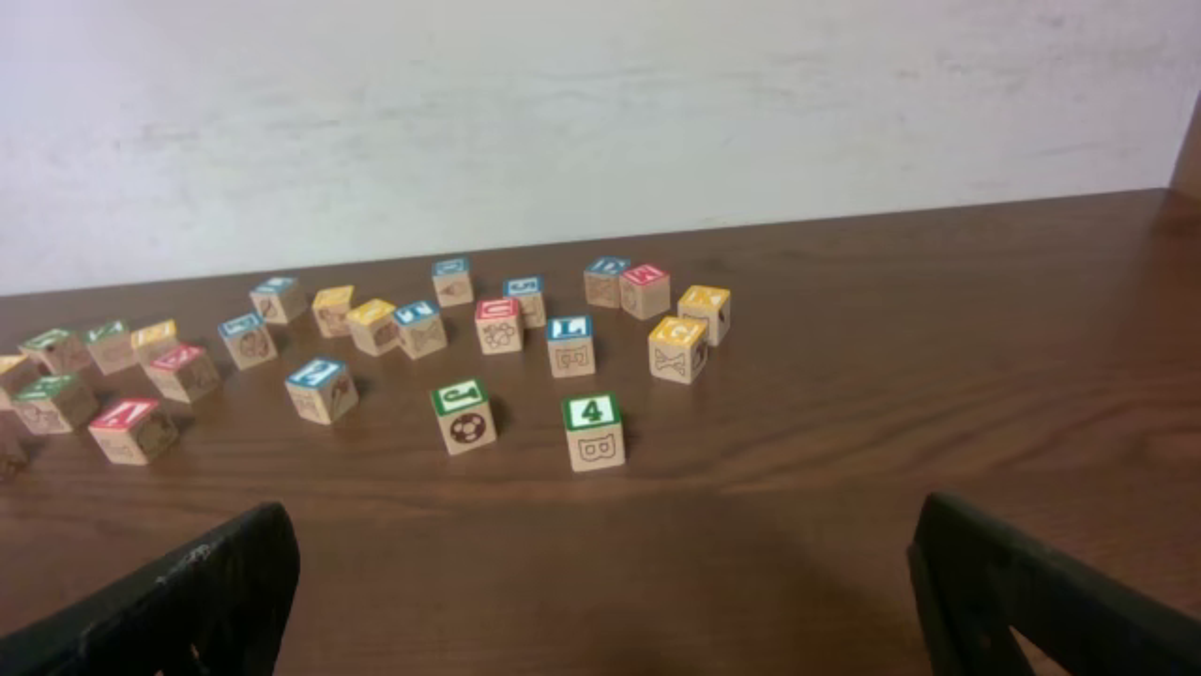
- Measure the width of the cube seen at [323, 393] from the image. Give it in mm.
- 39 mm.
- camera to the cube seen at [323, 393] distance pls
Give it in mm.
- 390 mm.
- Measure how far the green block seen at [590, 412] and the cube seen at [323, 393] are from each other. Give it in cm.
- 18.1 cm.
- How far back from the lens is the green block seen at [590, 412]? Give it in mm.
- 334 mm.
